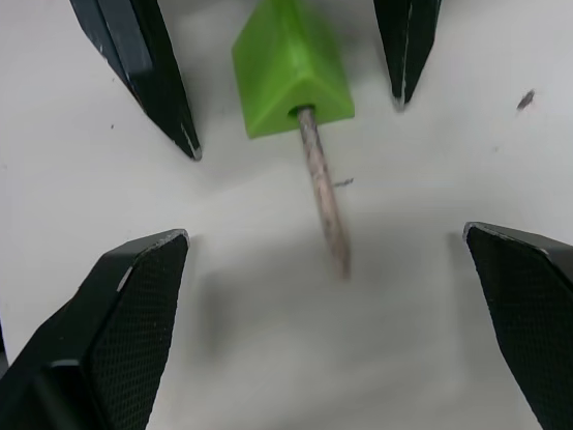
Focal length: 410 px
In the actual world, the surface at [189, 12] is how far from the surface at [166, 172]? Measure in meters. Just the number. 0.052
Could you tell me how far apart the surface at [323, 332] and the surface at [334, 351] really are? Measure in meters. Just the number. 0.006
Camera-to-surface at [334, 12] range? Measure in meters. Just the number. 0.125
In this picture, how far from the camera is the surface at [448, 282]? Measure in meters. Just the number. 0.107
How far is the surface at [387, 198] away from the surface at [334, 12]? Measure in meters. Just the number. 0.061
